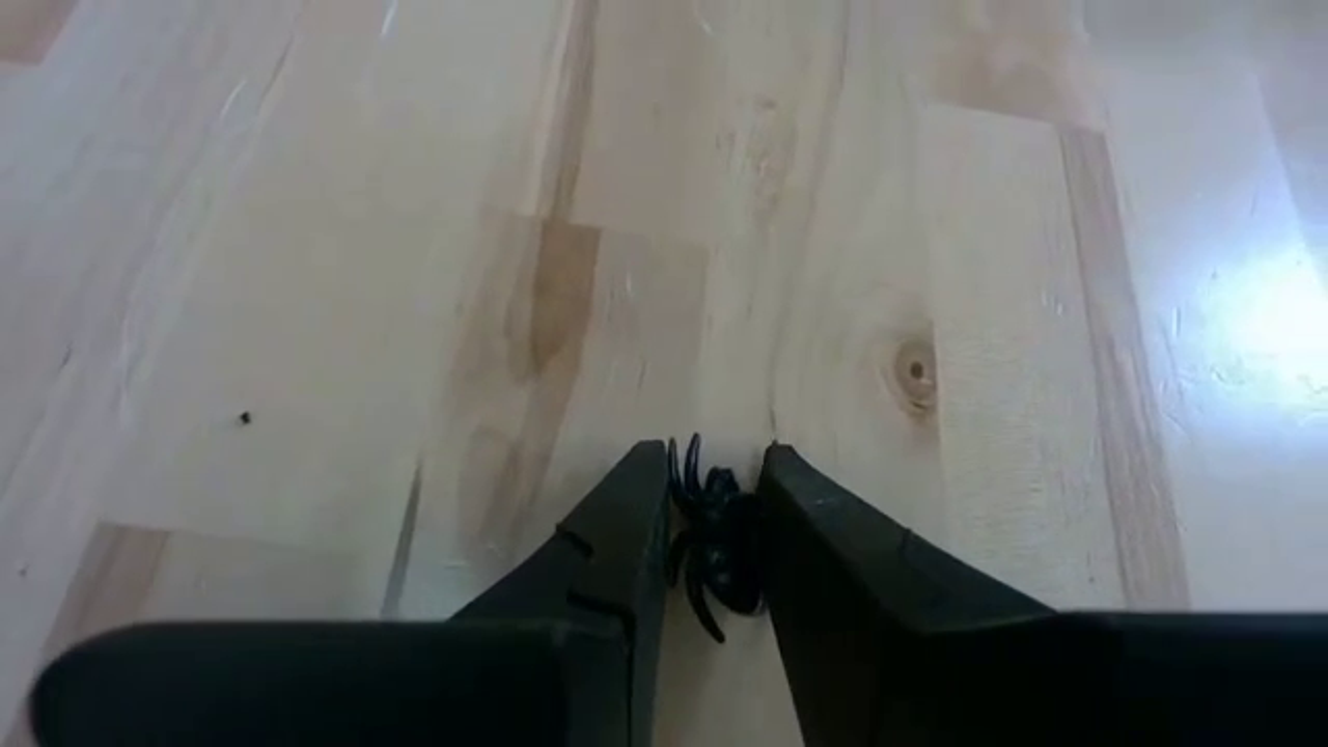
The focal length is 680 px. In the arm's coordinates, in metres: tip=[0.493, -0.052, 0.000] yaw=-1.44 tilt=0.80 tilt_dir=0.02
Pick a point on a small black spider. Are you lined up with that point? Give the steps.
Small black spider: at (712, 559)
Spot straight below the gripper: (720, 483)
Offset right in the picture ≈ -0.003 m
Offset up in the picture ≈ -0.013 m
Picture right, in the arm's axes = (cos(yaw), sin(yaw)) = (cos(-1.44), sin(-1.44)) = (0.130, -0.991)
Picture up, in the arm's axes = (-sin(yaw), cos(yaw)) = (0.991, 0.130)
Move = offset right * picture right + offset up * picture up = -0.003 * (0.130, -0.991) + (-0.013) * (0.991, 0.130) = (-0.013, 0.001) m
New position = tip + move = (0.493, -0.052) + (-0.013, 0.001) = (0.480, -0.051) m
Length of the move = sqrt((-0.013)^2 + 0.001^2) = 0.013 m
Lined up (within 0.02 m)? 0.013 < 0.02, so yes
